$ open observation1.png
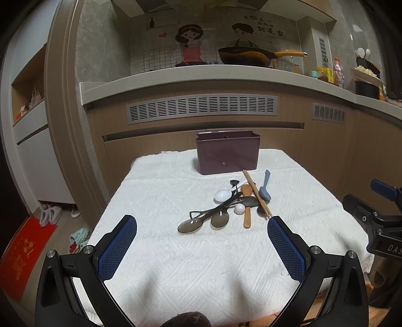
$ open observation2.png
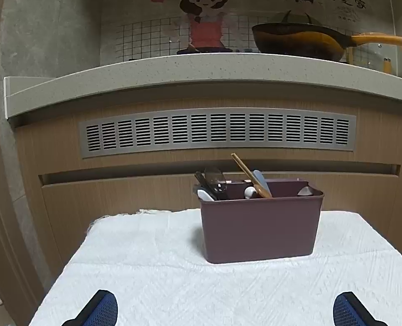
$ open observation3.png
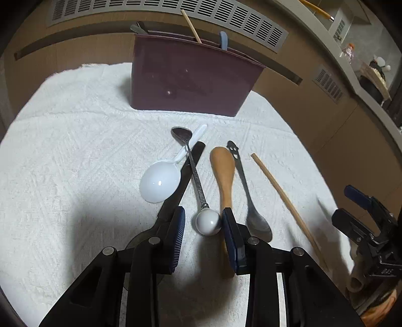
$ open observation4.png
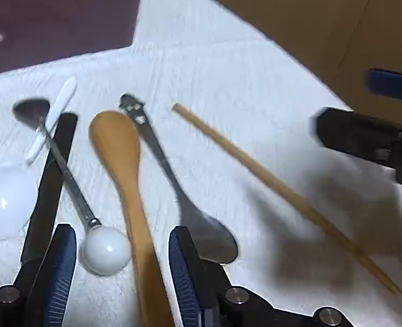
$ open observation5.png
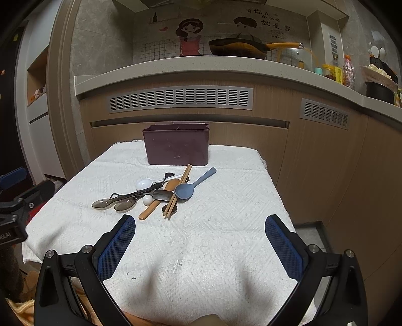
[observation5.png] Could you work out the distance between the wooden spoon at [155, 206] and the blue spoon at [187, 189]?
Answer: 76 mm
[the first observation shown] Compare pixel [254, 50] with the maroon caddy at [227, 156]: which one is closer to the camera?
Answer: the maroon caddy at [227, 156]
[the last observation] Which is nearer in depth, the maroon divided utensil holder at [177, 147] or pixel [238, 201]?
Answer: pixel [238, 201]
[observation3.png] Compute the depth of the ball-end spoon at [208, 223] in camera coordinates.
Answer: 113 mm
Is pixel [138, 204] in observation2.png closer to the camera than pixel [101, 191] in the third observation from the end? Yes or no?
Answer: no
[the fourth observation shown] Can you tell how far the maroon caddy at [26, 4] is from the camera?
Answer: 177 mm
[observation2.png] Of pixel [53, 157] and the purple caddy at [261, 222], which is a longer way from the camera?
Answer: pixel [53, 157]
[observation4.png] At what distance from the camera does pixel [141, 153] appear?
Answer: 192 mm
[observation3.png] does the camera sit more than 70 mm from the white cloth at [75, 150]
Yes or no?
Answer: yes
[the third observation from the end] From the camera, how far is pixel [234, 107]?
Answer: 239 mm
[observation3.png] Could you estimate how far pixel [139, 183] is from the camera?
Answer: 132 mm
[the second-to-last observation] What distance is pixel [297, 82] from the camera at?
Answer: 311 mm
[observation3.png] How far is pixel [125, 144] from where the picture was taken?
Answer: 151 mm
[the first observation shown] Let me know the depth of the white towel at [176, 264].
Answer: 207 mm
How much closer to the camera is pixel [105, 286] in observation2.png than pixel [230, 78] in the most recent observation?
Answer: 136 mm
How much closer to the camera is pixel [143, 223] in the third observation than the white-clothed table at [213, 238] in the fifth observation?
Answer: 115 mm
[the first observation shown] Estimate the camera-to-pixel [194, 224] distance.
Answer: 279 mm
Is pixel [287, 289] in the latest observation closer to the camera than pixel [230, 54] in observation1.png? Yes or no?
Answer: yes
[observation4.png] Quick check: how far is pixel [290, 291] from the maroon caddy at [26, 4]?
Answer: 244 mm
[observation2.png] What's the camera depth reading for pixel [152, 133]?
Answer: 513 mm
